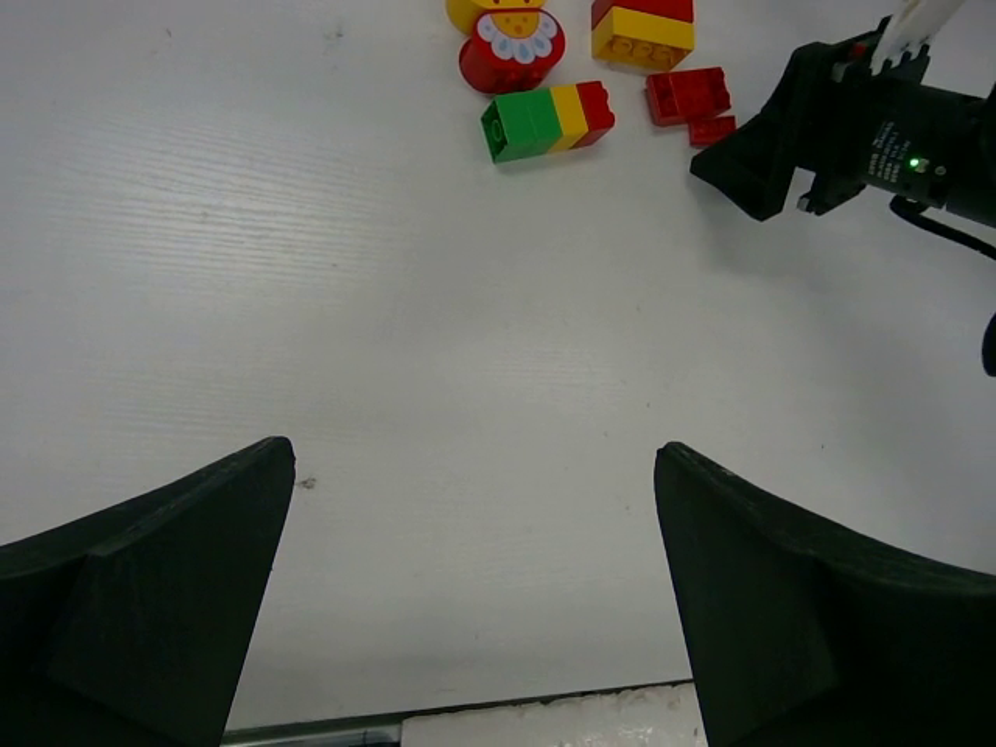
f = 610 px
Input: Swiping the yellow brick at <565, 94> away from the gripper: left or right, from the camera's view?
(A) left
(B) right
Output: B
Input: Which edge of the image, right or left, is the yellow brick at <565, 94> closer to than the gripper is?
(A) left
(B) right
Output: B
